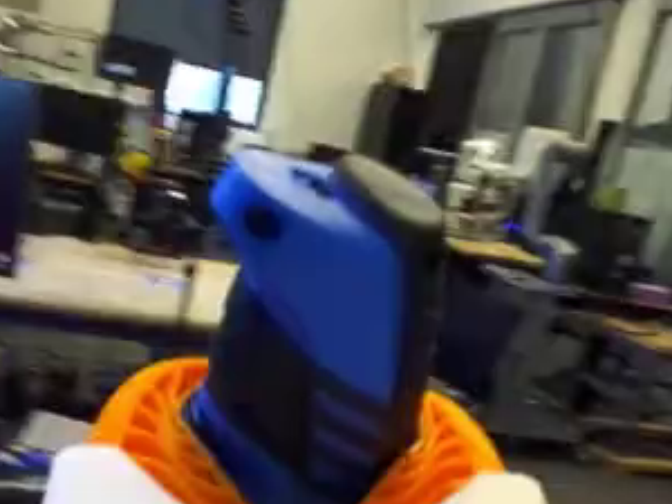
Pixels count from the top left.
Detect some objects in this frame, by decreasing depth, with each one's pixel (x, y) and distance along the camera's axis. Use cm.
1. black computer monitor: [124, 59], 484.9 cm
2. black computer monitor: [608, 243], 435.6 cm
3. black computer monitor: [77, 119], 399.7 cm

